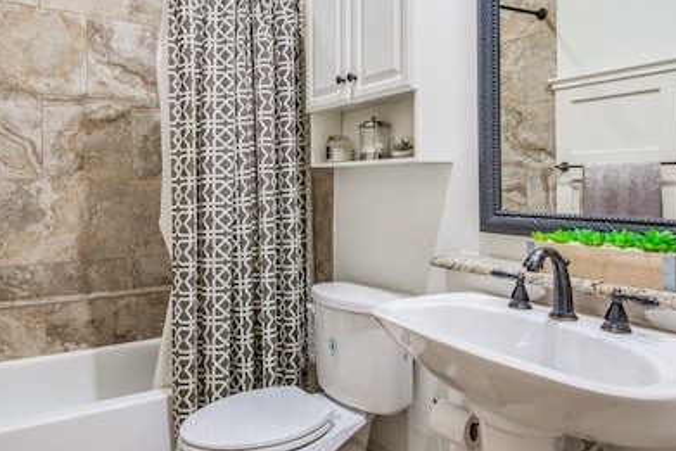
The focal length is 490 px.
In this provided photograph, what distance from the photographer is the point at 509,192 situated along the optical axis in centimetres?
140

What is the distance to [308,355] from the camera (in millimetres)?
2067

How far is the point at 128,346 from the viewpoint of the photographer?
2.41 meters

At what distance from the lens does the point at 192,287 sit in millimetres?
1789

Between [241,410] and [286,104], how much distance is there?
111 centimetres

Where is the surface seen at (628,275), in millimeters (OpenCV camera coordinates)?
(598, 97, 1084)

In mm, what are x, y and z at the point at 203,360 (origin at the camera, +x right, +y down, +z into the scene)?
(-517, 501, 1873)

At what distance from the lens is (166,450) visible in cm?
187

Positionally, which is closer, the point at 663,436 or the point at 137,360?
the point at 663,436

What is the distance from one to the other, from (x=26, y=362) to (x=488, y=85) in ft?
7.35

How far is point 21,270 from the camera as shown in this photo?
2203 mm

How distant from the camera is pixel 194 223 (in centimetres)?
177

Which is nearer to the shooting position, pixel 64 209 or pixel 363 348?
pixel 363 348

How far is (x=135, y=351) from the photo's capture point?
241 cm

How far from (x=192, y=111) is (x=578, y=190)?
1.27 m

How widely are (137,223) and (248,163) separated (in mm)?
966

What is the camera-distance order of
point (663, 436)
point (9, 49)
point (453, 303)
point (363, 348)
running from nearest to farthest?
1. point (663, 436)
2. point (453, 303)
3. point (363, 348)
4. point (9, 49)

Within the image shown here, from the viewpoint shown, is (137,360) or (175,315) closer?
(175,315)

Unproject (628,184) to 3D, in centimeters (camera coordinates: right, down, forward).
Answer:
(66, -10, 116)

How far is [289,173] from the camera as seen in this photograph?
1941 millimetres

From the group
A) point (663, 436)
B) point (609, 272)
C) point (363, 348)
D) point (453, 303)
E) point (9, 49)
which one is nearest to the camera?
point (663, 436)

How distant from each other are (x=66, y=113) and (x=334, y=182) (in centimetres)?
137

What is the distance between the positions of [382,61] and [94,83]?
158 centimetres
